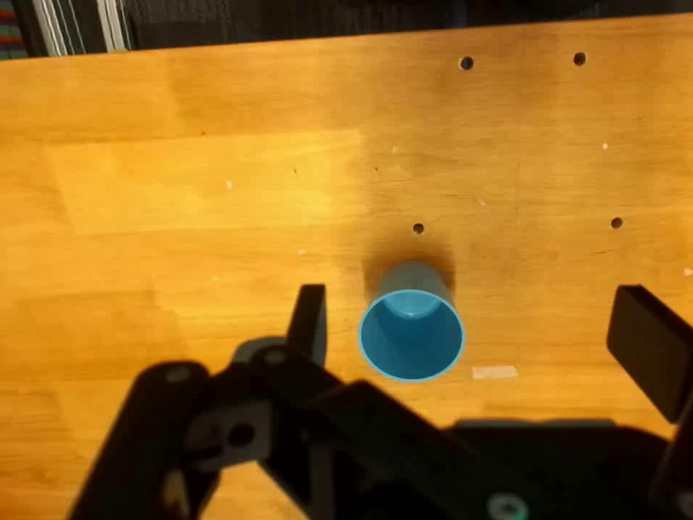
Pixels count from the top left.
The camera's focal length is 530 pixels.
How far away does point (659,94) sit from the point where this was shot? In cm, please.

38.8 cm

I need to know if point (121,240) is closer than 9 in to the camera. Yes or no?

no

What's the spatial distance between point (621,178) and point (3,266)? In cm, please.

56.6 cm

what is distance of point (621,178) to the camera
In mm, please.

413 mm

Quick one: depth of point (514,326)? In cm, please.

46.9 cm

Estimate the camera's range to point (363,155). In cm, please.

43.6 cm

